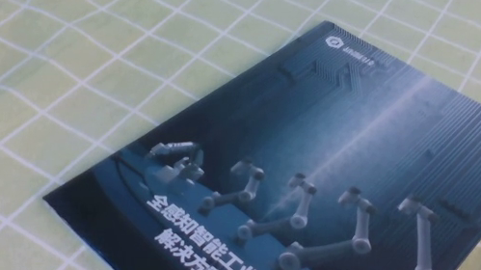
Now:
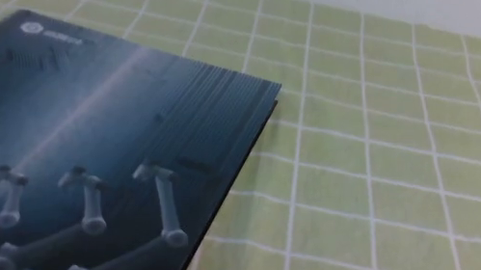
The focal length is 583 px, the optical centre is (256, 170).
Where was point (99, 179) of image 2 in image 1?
[370, 204]
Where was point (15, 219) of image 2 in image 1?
[304, 223]
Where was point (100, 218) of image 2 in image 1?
[367, 240]
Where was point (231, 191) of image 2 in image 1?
[479, 244]
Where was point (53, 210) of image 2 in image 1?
[332, 223]
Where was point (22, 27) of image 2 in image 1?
[327, 40]
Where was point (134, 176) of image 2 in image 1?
[399, 208]
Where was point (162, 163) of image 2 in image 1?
[424, 201]
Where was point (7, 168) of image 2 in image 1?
[302, 176]
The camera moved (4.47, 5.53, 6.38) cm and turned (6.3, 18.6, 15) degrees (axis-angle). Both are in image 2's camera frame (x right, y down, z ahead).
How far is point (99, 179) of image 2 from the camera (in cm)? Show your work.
Match in image 1: (370, 204)
Lens distortion: small
Corrected for the turn = (370, 204) rotated by (-6.3, -18.6, -15) degrees = (194, 262)
Shift in x = 194 - 99 = 95 px
Pixels from centre = 194 - 256 = -62 px
Depth = (focal length × move right - pixels from centre × move ahead) / shift = (583 × 4.47 - (-62) × 6.38) / 95 = (2606.01 - (-395.56)) / 95 = 3001.57 / 95 = 31.6 cm
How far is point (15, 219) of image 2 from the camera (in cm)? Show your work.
Match in image 1: (304, 223)
Lens distortion: small
Corrected for the turn = (304, 223) rotated by (-6.3, -18.6, -15) degrees = (135, 301)
Shift in x = 135 - 15 = 120 px
Pixels from centre = 135 - 256 = -121 px
Depth = (focal length × move right - pixels from centre × move ahead) / shift = (583 × 4.47 - (-121) × 6.38) / 120 = (2606.01 - (-771.98)) / 120 = 3377.99 / 120 = 28.1 cm
